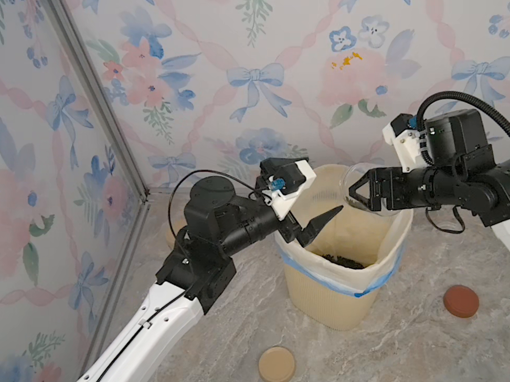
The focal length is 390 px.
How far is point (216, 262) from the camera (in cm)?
55.3
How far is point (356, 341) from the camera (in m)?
0.921
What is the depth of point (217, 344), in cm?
91.7
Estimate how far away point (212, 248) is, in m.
0.524
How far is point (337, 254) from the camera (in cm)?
105.4
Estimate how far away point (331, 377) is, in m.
0.874
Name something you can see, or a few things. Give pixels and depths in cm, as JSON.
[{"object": "tan jar lid", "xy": [277, 366], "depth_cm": 86.7}, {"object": "red jar lid", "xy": [463, 302], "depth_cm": 97.6}, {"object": "cream ribbed trash bin", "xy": [336, 312], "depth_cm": 96.8}]
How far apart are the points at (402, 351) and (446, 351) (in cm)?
10.5
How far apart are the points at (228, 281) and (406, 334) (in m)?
0.554
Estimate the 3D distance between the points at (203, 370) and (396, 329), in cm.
45.9
